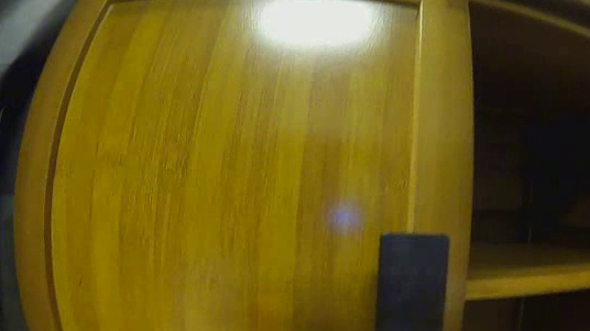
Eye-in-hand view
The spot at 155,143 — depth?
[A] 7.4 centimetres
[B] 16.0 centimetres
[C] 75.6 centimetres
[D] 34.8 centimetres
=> [B]
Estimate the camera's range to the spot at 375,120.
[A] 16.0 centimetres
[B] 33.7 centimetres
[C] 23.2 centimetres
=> [A]
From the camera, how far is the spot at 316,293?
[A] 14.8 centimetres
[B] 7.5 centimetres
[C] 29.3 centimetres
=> [A]
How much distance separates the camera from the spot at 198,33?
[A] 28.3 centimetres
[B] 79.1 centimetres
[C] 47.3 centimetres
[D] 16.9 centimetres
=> [D]
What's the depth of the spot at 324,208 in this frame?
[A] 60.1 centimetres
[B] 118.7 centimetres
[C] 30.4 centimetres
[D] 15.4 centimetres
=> [D]
